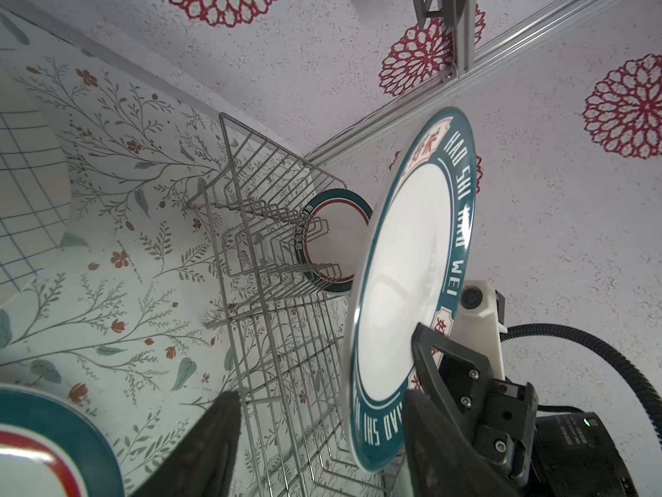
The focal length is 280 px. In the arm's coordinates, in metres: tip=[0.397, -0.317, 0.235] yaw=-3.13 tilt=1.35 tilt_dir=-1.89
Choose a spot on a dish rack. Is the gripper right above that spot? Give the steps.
Dish rack: pixel (283, 322)
Spot straight below the gripper: (65, 448)
Offset right in the image: about 0.209 m
Offset up in the image: about 0.175 m
Image right, in the arm's axes = (cos(yaw), sin(yaw)) = (cos(-3.13), sin(-3.13)) = (-1.000, -0.012)
Image up, in the arm's axes = (-sin(yaw), cos(yaw)) = (0.012, -1.000)
Move = offset right * image right + offset up * image up = 0.209 * (-1.000, -0.012) + 0.175 * (0.012, -1.000) = (-0.207, -0.178) m
Goal = tip + move = (0.397, -0.317) + (-0.207, -0.178) = (0.190, -0.495) m
Distance to move = sqrt((-0.207)^2 + (-0.178)^2) = 0.273 m
Lined up (within 0.02 m)? 0.273 >= 0.02, so no
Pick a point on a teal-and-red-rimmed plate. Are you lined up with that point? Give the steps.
Teal-and-red-rimmed plate: pixel (338, 206)
Spot straight below the gripper: (65, 448)
Offset right in the image: about 0.202 m
Offset up in the image: about 0.352 m
Image right, in the arm's axes = (cos(yaw), sin(yaw)) = (cos(-3.13), sin(-3.13)) = (-1.000, -0.012)
Image up, in the arm's axes = (-sin(yaw), cos(yaw)) = (0.012, -1.000)
Move = offset right * image right + offset up * image up = 0.202 * (-1.000, -0.012) + 0.352 * (0.012, -1.000) = (-0.198, -0.354) m
Goal = tip + move = (0.397, -0.317) + (-0.198, -0.354) = (0.199, -0.671) m
Distance to move = sqrt((-0.198)^2 + (-0.354)^2) = 0.406 m
Lined up (within 0.02 m)? 0.406 >= 0.02, so no
